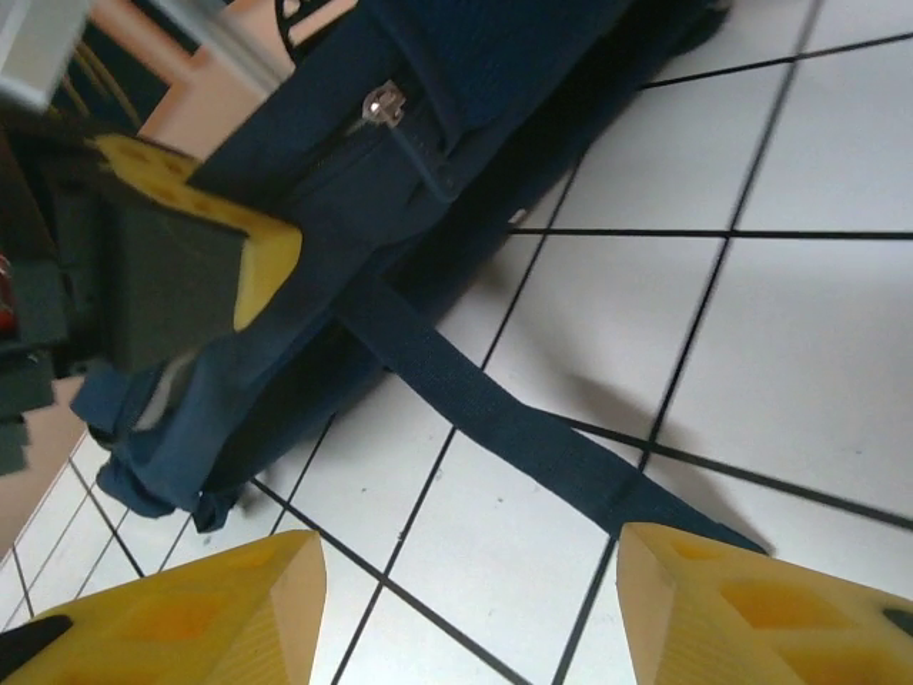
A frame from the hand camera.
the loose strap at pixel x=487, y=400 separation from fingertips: 12.7 cm
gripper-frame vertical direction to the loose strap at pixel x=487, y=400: down
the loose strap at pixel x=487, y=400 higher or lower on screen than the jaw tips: higher
